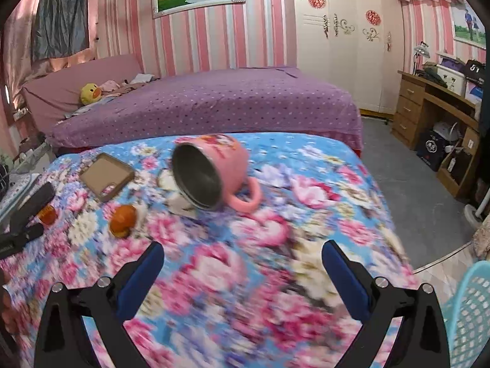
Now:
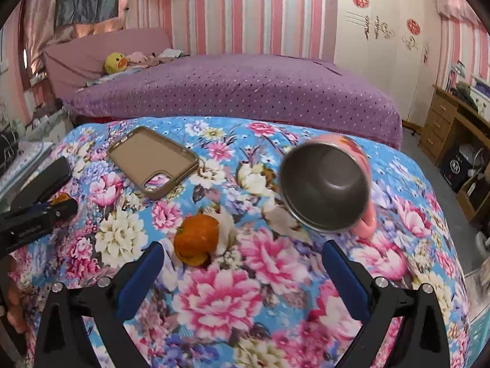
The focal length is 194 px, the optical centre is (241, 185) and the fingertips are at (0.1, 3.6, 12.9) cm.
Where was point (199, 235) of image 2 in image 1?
[120, 215]
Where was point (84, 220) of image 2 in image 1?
[63, 221]
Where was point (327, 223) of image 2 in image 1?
[207, 202]
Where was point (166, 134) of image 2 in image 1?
[118, 156]
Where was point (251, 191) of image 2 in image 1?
[164, 188]
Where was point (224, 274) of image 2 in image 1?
[136, 241]
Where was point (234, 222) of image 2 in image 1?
[147, 208]
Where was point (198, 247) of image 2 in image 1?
[120, 224]
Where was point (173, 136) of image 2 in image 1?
[122, 157]
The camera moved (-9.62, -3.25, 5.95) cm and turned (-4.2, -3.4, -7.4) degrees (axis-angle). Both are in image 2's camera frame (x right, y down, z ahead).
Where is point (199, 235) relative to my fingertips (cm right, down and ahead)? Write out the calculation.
In image 1: (120, 215)
Lens distortion: too large to triangulate
Depth ≈ 13.1 cm
Right of the camera ≈ -3.0 cm
Down from the camera ≈ 3.6 cm
From the fingertips = (right, down, depth) - fingertips = (-3.0, 3.6, 13.1) - (0.1, 3.6, 12.9) = (-3.1, 0.0, 0.2) cm
Would the fingertips close on that exact spot? maybe
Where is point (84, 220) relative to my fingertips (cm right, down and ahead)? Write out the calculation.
In image 1: (63, 221)
Lens distortion: too large to triangulate
Depth ≈ 15.7 cm
Right of the camera ≈ -17.2 cm
Down from the camera ≈ 3.8 cm
From the fingertips = (right, down, depth) - fingertips = (-17.2, 3.8, 15.7) - (0.1, 3.6, 12.9) = (-17.3, 0.2, 2.8) cm
Would the fingertips close on that exact spot? no
